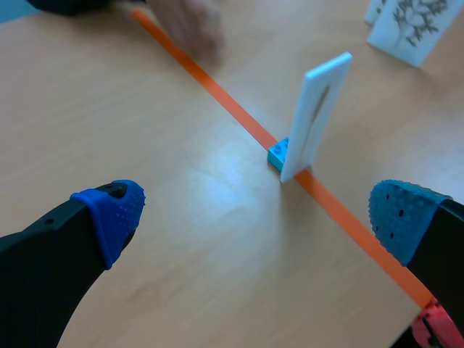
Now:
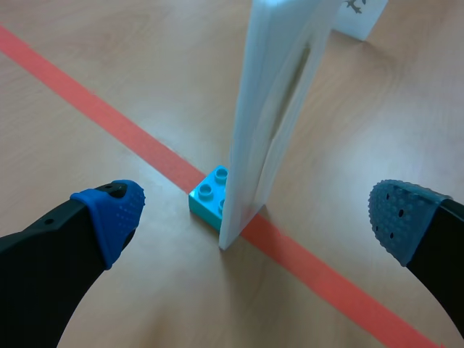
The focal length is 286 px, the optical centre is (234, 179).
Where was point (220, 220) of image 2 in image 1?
[282, 167]
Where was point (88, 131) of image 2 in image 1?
[217, 109]
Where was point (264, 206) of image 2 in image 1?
[309, 164]
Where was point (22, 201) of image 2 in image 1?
[182, 140]
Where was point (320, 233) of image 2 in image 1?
[341, 187]
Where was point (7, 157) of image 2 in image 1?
[175, 117]
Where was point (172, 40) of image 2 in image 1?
[272, 57]
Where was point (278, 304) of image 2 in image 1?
[307, 216]
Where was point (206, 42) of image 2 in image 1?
[294, 60]
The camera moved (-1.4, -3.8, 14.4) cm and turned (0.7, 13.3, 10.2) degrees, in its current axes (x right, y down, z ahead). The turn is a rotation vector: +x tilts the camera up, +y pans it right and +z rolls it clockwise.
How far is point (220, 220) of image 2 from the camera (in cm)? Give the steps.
Match in image 1: (282, 167)
Lens distortion: small
With the camera's turn undone = (282, 167) rotated by (-0.7, -13.3, -10.2) degrees = (213, 168)
Shift in y = 168 − 220 = -52 px
Pixels from centre = 168 − 179 = -11 px
Depth = (focal length × move down − pixels from centre × move ahead) ÷ shift = (286 × (-3.8) − (-11) × 14.4) ÷ (-52) = (-1086.8 − (-158.4)) ÷ (-52) = -928.4 ÷ (-52) = 17.9 cm
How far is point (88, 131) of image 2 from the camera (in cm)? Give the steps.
Match in image 1: (217, 109)
Lens distortion: small
With the camera's turn undone = (217, 109) rotated by (-0.7, -13.3, -10.2) degrees = (136, 120)
Shift in x = 136 − 88 = 48 px
Pixels from centre = 136 − 234 = -98 px
Depth = (focal length × move right − pixels from centre × move ahead) ÷ shift = (286 × (-1.4) − (-98) × 14.4) ÷ 48 = (-400.4 − (-1411.2)) ÷ 48 = 1010.8 ÷ 48 = 21.1 cm
